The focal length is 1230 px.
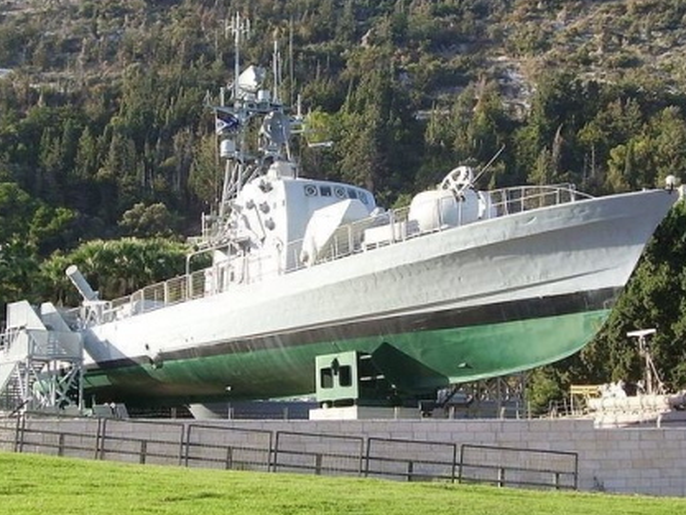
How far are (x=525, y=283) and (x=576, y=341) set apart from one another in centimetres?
195

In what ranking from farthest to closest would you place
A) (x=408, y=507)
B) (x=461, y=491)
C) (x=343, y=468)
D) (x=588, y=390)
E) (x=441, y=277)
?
(x=588, y=390) → (x=441, y=277) → (x=343, y=468) → (x=461, y=491) → (x=408, y=507)

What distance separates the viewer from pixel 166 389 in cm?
4449

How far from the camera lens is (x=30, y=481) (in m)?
18.9

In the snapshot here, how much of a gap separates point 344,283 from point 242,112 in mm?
13982

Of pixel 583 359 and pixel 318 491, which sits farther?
pixel 583 359

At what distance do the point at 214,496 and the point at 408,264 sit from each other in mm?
15683

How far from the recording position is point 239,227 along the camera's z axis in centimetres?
4207

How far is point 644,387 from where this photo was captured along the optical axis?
158 ft

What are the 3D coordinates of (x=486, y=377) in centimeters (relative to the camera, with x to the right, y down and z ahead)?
(383, 321, 3301)

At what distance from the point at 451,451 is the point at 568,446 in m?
2.64

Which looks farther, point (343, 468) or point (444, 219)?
point (444, 219)

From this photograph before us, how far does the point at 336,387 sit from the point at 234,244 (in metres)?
9.43

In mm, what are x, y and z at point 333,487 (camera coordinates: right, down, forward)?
(-161, 3792, 20443)

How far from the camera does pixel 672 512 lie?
2065 cm

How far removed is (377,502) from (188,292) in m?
25.9

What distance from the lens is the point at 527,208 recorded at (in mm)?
35838

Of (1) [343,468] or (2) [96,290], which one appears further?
(2) [96,290]

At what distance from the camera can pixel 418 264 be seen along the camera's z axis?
108 ft

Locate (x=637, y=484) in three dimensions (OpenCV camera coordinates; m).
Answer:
(6.57, 5.06, 27.53)

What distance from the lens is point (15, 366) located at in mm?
43158

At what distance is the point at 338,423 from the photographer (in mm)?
29108

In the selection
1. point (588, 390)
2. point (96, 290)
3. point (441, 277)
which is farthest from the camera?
point (96, 290)
